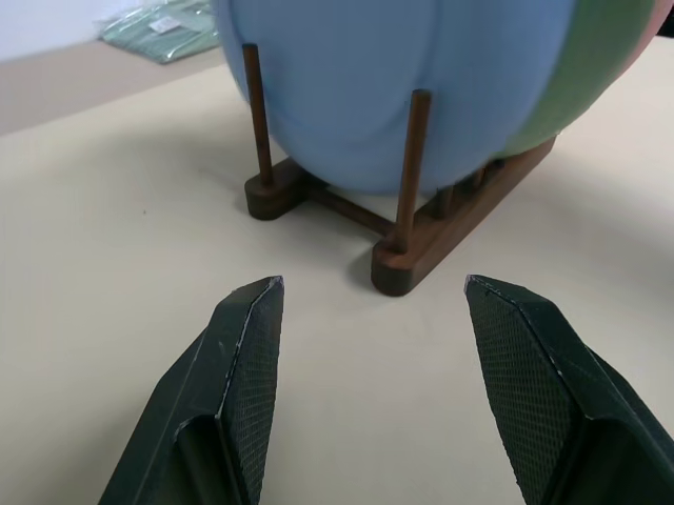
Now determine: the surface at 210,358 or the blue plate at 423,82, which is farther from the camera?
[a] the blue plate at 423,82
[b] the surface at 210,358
a
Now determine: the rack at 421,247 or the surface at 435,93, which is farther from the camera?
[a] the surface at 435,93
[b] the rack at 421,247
b
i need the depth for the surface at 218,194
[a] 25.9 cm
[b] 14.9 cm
a
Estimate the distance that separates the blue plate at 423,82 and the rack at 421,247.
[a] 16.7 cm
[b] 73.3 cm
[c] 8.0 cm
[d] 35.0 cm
c
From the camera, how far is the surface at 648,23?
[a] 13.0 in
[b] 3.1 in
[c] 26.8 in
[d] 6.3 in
d
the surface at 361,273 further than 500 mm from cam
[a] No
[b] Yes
a
